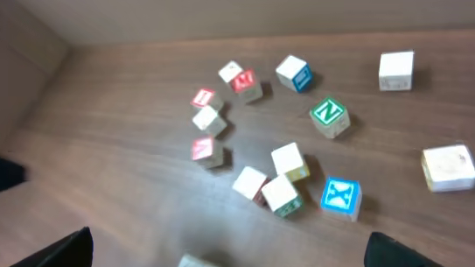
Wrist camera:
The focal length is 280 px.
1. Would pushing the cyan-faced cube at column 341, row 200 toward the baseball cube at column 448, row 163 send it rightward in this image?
Yes.
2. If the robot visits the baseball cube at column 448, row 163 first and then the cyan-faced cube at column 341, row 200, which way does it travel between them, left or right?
Left.
